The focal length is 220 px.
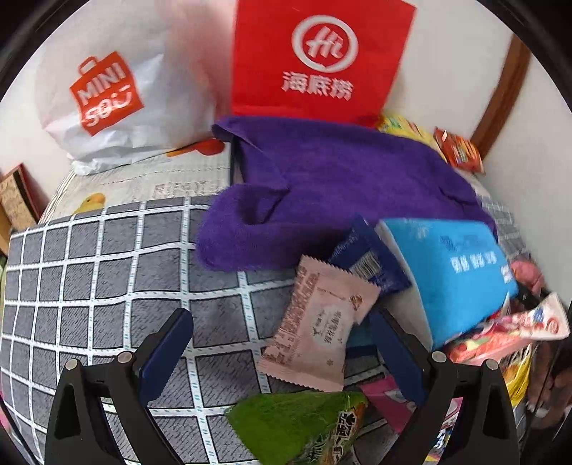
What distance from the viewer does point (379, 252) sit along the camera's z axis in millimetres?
118

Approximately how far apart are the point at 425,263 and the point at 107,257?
9.13 inches

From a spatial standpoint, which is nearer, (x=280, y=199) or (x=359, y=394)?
(x=359, y=394)

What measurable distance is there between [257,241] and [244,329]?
0.187 feet

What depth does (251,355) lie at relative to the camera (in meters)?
0.124

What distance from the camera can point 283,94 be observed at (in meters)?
0.241

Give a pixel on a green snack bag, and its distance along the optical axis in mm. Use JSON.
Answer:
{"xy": [297, 426], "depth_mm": 64}

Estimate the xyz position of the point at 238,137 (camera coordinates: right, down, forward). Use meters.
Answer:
(-0.048, -0.122, 0.218)

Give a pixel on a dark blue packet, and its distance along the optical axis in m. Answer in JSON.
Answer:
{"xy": [368, 258], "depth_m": 0.124}

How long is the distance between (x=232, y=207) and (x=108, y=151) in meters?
0.226

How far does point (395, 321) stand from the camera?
0.288 feet

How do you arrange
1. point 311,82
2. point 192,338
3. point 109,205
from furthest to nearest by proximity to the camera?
point 311,82, point 109,205, point 192,338

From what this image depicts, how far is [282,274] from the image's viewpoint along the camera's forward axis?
0.159m

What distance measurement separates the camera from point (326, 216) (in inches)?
7.58

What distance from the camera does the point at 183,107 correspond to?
20.8cm

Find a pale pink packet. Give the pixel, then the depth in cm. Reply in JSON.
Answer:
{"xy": [318, 326], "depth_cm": 11.9}

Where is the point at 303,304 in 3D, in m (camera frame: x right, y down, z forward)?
(0.013, 0.033, 0.128)

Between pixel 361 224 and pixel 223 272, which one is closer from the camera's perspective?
pixel 361 224

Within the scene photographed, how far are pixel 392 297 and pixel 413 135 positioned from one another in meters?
0.364

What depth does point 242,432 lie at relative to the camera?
6.6cm
